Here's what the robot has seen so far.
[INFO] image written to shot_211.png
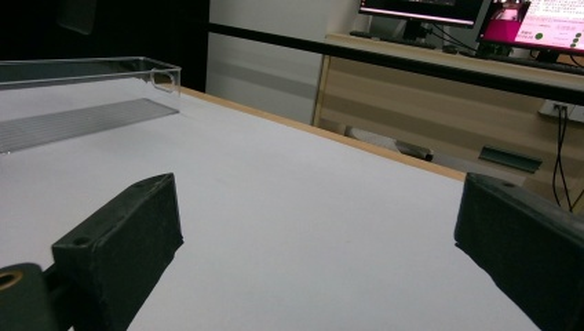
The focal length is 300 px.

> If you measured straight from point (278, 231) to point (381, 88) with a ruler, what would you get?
About 131.7 centimetres
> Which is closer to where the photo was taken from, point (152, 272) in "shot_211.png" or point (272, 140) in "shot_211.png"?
Point (152, 272) in "shot_211.png"
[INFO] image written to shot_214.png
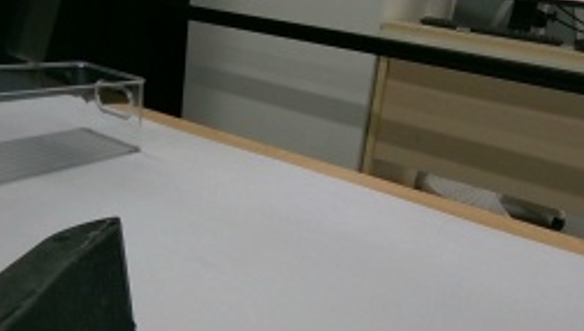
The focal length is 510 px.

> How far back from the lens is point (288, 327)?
About 27.6 centimetres
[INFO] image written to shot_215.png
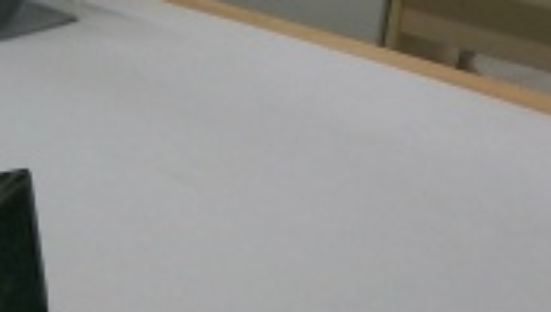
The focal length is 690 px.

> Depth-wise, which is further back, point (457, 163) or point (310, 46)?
Point (310, 46)
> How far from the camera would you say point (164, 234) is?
About 28.5 centimetres
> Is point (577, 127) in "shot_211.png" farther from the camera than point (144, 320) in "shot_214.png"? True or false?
True
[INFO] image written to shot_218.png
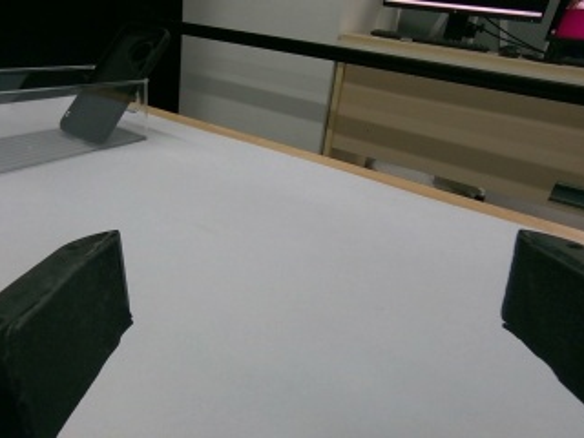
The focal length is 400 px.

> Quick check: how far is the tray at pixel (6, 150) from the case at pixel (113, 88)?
About 12.7 centimetres
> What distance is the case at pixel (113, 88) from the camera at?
About 42.8 centimetres
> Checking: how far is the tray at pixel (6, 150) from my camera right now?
About 35.9 centimetres
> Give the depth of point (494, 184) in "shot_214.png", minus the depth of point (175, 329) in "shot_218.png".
124.3 centimetres
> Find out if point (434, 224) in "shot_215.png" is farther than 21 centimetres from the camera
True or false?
True
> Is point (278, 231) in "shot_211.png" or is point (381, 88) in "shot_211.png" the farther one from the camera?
Point (381, 88) in "shot_211.png"
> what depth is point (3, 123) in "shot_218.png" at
About 34.6 centimetres
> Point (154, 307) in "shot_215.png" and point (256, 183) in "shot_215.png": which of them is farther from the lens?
Point (256, 183) in "shot_215.png"
